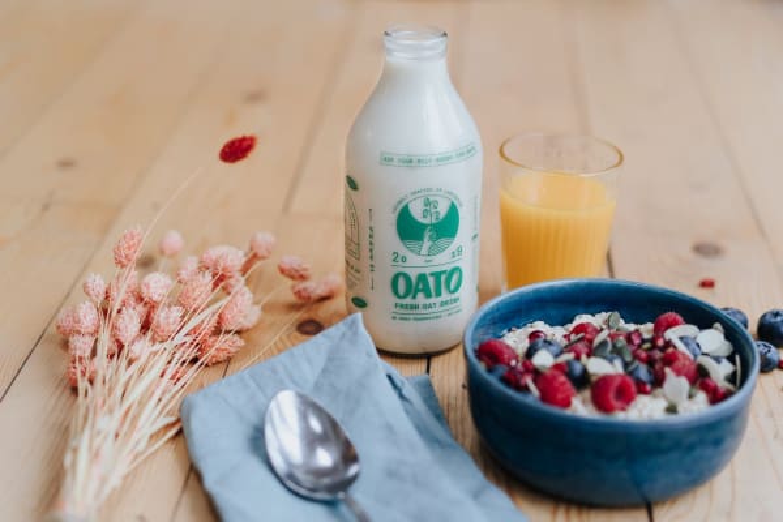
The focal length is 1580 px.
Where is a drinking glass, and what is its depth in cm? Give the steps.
Pixel: (556, 205)
Edges: (542, 279), (569, 135)
Size in the image = √((569 - 542)² + (279 - 135)²) = 147 px
Physical size ≈ 8.8 cm
Distance = focal length × physical size / size in the image = 1580 × 8.8 / 147 = 94.6 cm
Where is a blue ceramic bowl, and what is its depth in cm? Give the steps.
Pixel: (603, 439)
Edges: (467, 366), (739, 444)
Size in the image = √((739 - 467)² + (444 - 366)²) = 283 px
Physical size ≈ 13.4 cm
Distance = focal length × physical size / size in the image = 1580 × 13.4 / 283 = 74.8 cm
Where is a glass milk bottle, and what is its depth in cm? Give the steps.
Pixel: (413, 201)
Edges: (413, 353), (415, 26)
Size in the image = √((415 - 413)² + (353 - 26)²) = 327 px
Physical size ≈ 17.8 cm
Distance = focal length × physical size / size in the image = 1580 × 17.8 / 327 = 86.0 cm
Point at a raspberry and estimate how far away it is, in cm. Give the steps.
Pixel: (614, 393)
Edges: (593, 398), (634, 386)
Size in the image = √((634 - 593)² + (398 - 386)²) = 43 px
Physical size ≈ 2.1 cm
Distance = focal length × physical size / size in the image = 1580 × 2.1 / 43 = 77.2 cm
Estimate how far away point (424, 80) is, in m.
0.849
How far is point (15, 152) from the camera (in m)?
1.188
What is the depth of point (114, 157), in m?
1.184
